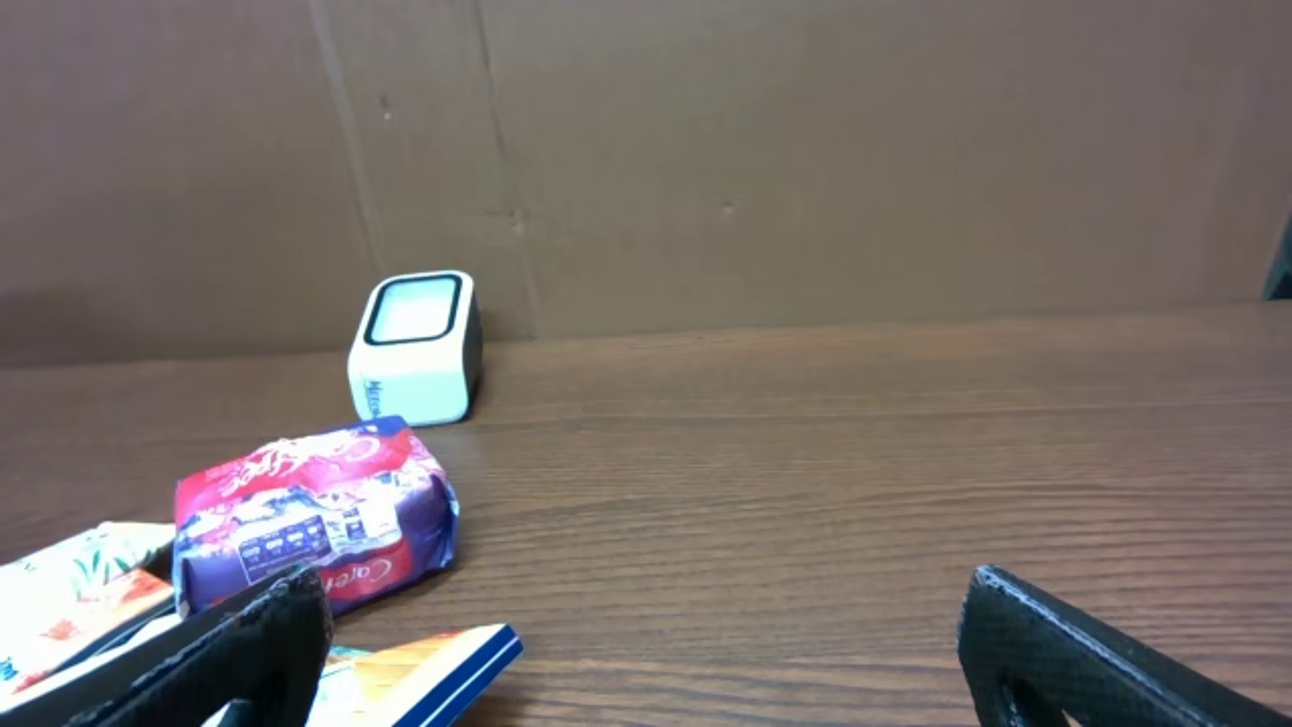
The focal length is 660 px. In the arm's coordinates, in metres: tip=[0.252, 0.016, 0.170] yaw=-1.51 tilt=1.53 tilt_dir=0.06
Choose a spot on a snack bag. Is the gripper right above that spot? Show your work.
Snack bag: pixel (334, 501)
Where the gripper would land: below the image
Offset right in the image: about -0.165 m
Offset up in the image: about 0.188 m
Image right, in the arm's axes = (cos(yaw), sin(yaw)) = (cos(-1.51), sin(-1.51)) = (0.061, -0.998)
Image up, in the arm's axes = (-sin(yaw), cos(yaw)) = (0.998, 0.061)
Move = offset right * image right + offset up * image up = -0.165 * (0.061, -0.998) + 0.188 * (0.998, 0.061) = (0.178, 0.176) m
Goal = tip + move = (0.252, 0.016) + (0.178, 0.176) = (0.430, 0.192) m
Distance to move = sqrt(0.178^2 + 0.176^2) = 0.250 m
Lined up (within 0.02 m)? 0.250 >= 0.02, so no
